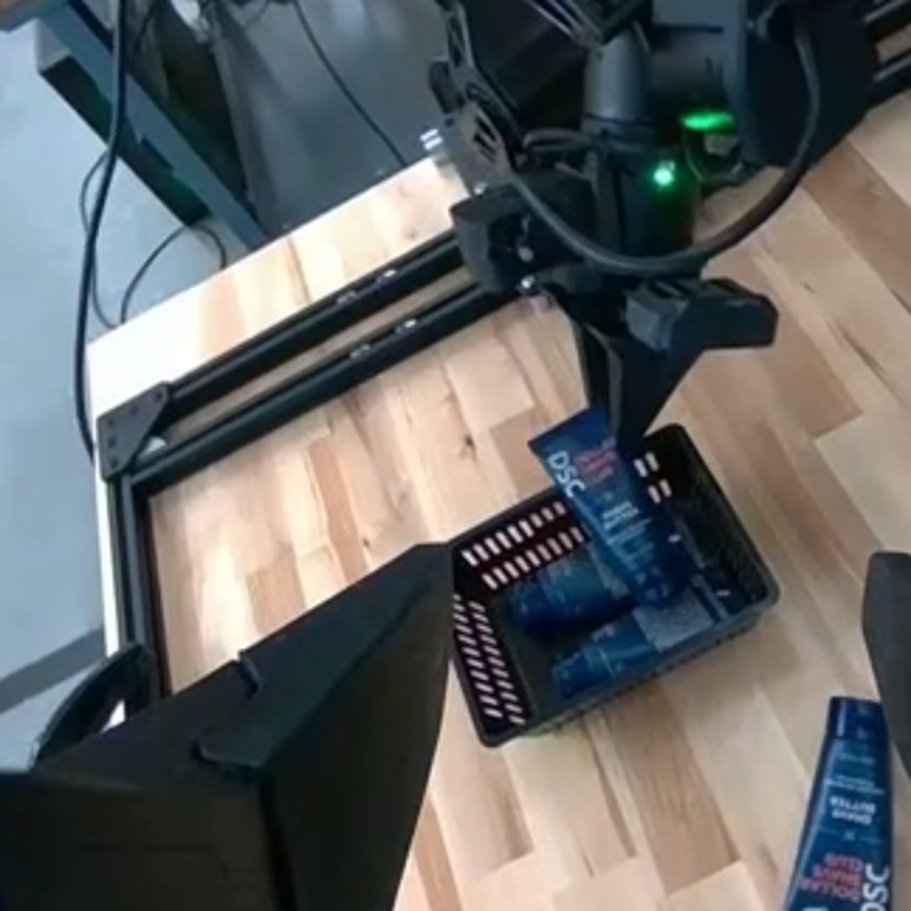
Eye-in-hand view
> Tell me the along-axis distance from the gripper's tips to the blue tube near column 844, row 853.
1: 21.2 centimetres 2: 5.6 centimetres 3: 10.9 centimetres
1
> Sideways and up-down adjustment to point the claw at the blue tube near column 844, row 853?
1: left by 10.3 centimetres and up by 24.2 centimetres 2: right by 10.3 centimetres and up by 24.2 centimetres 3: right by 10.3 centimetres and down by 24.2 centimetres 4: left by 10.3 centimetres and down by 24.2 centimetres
3
